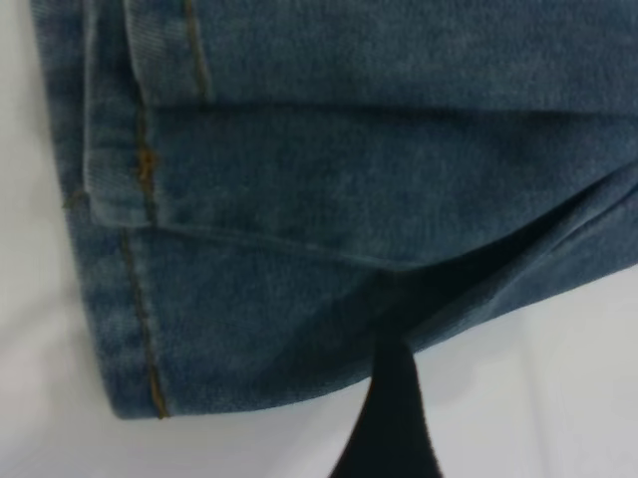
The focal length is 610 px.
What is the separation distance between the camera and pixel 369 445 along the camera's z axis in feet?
0.290

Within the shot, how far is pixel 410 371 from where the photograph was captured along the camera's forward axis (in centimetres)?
10.9

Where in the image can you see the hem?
(151,300)

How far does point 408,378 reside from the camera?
11.0 centimetres
